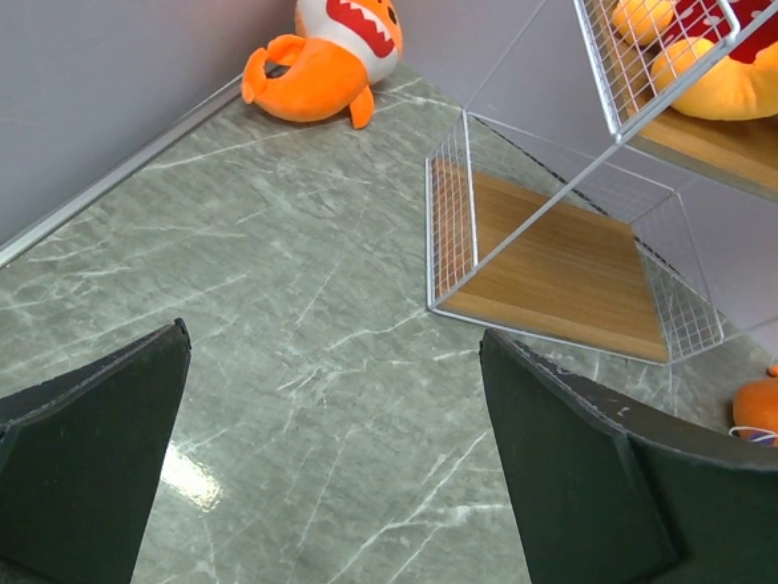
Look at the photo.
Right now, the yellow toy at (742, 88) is 305 millimeters from the gripper tips.
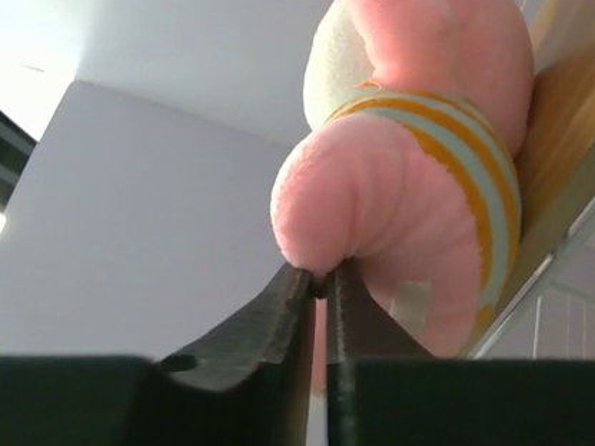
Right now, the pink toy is 37 millimeters from the gripper tips.
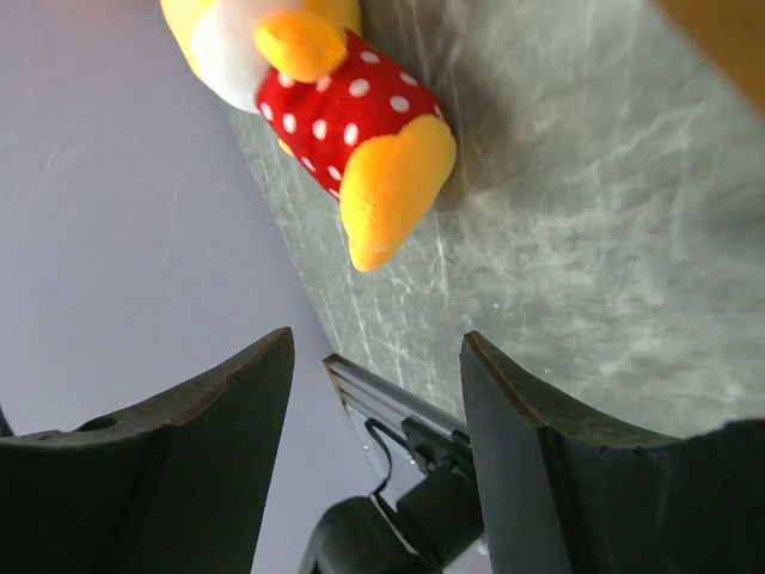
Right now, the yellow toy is 116 millimeters from the gripper tips.
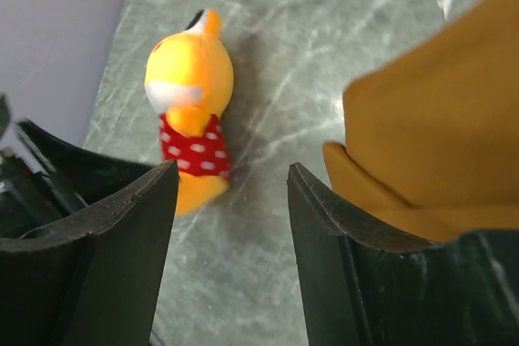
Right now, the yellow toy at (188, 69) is 187 millimeters from the gripper tips.
